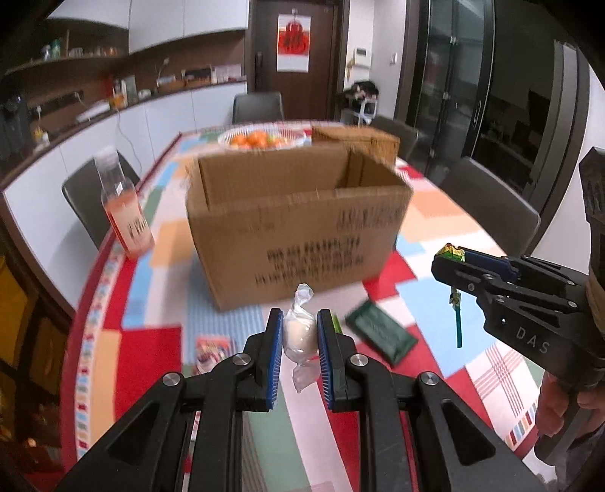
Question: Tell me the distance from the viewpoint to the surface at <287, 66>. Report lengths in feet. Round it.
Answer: 6 ft.

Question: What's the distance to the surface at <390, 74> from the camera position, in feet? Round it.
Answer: 5 ft.

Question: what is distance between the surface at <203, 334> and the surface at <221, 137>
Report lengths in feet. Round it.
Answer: 2 ft.

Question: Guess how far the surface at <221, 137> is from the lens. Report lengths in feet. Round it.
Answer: 2 ft.

